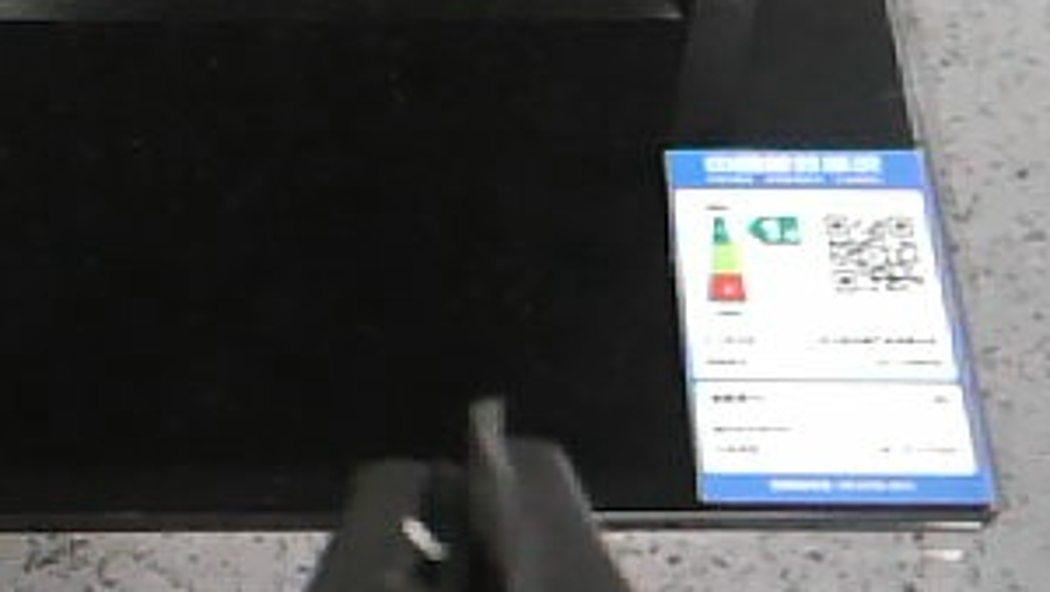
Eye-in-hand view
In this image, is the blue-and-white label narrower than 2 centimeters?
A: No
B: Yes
A

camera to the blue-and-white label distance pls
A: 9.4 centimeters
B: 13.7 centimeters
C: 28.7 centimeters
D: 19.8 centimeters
C

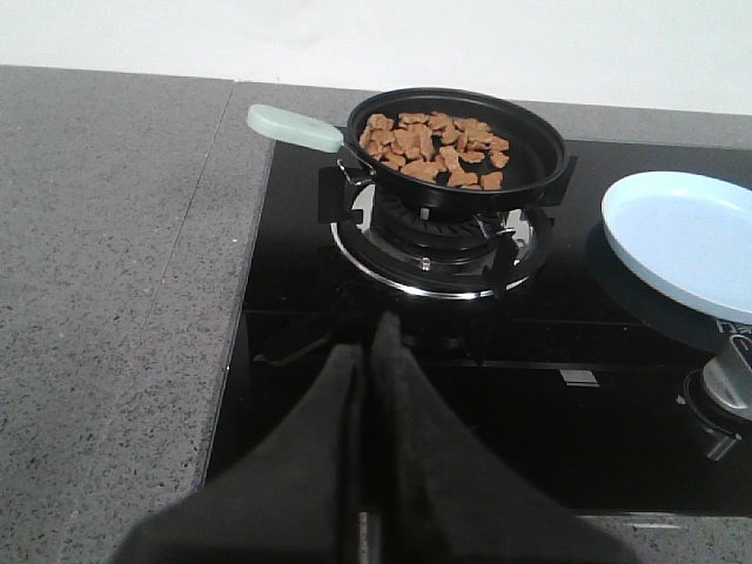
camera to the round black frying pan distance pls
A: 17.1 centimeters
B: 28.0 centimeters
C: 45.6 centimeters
C

